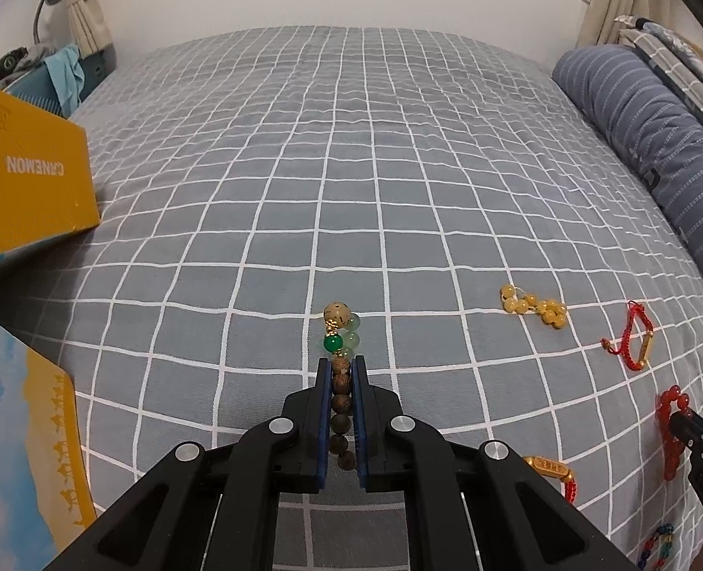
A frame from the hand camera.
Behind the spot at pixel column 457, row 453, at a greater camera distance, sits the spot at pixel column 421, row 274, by 13 cm.
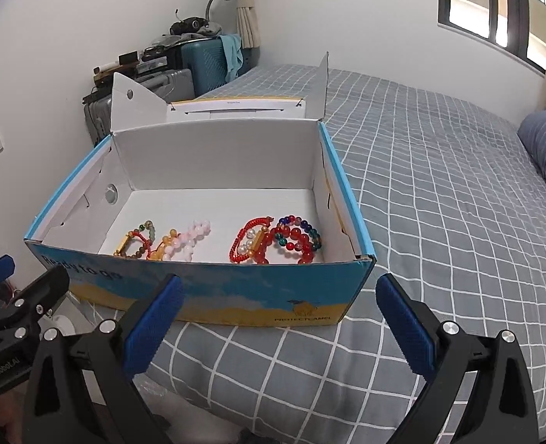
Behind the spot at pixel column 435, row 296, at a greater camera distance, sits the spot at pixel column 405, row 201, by 13 cm.
